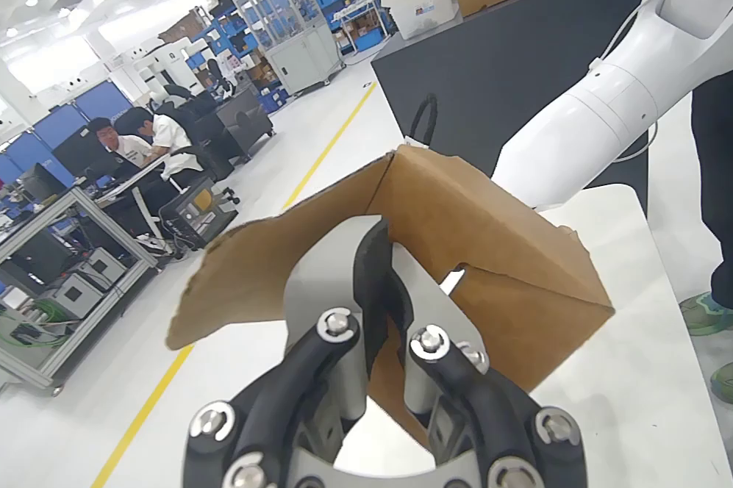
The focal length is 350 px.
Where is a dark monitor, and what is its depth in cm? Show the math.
Pixel: (79, 152)
Edge pixels: (69, 137), (90, 165)
Apparent size = sqrt((90 - 69)^2 + (165 - 137)^2) = 35 px
True size ≈ 24.1 cm
Depth = focal length * true size / apparent size = 350 * 24.1 / 35 = 241.0 cm
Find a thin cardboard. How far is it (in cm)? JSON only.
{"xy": [530, 289], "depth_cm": 12.5}
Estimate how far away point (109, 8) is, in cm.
561.9
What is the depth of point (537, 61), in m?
0.957
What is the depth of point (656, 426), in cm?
33.0
